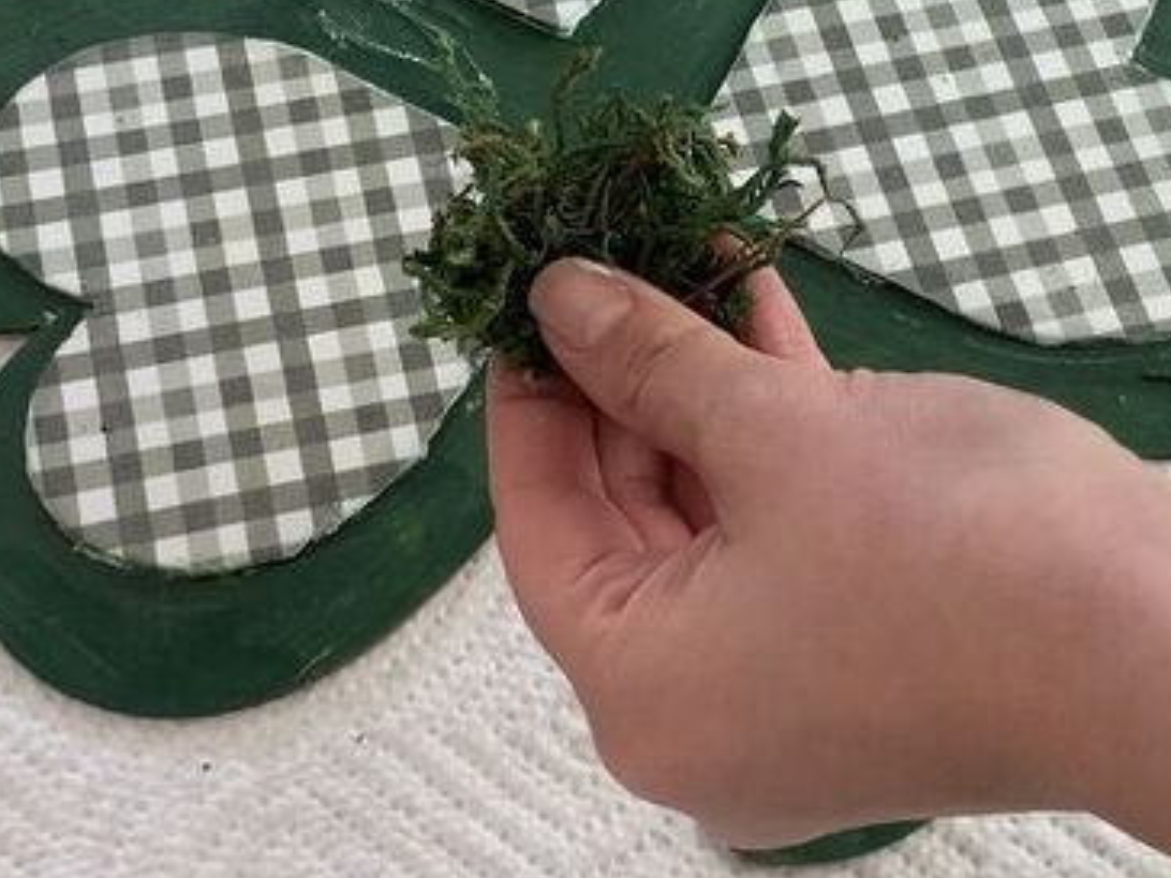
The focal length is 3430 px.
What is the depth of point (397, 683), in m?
0.638
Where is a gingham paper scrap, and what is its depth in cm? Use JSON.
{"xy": [220, 294], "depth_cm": 66.6}
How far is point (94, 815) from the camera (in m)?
0.622
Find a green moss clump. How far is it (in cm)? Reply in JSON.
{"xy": [599, 213], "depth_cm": 58.7}
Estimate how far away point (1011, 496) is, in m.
0.526
